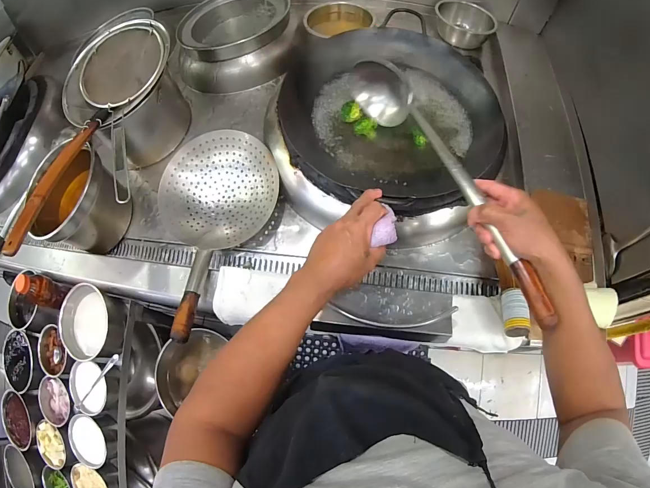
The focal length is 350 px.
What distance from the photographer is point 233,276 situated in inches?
24.74

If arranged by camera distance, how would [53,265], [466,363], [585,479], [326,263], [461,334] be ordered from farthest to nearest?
1. [466,363]
2. [53,265]
3. [461,334]
4. [326,263]
5. [585,479]

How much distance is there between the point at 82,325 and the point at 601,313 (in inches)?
42.56

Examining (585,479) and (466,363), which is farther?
(466,363)

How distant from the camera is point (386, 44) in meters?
0.686

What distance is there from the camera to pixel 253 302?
2.030ft

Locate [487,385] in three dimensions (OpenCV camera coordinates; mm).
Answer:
(682, 598, 1251)

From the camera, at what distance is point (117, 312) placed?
2.083 feet

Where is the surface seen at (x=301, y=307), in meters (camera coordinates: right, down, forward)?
(-0.027, 0.074, 0.397)

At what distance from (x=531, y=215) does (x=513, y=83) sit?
663 millimetres

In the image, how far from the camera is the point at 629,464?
0.158 m

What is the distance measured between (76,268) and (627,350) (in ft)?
5.325

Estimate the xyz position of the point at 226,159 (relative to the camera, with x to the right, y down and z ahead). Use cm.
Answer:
(-21.8, -18.7, 71.9)

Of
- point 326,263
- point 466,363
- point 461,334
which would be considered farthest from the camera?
point 466,363

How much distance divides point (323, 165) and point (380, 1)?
2.434ft

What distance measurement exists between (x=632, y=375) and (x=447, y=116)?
171.4cm

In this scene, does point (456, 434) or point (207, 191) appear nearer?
point (456, 434)

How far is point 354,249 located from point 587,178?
64.2 cm

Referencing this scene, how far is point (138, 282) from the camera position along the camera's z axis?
0.637 m

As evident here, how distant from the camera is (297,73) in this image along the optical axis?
642mm

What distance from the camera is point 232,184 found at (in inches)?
28.63

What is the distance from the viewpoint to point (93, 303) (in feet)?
1.971
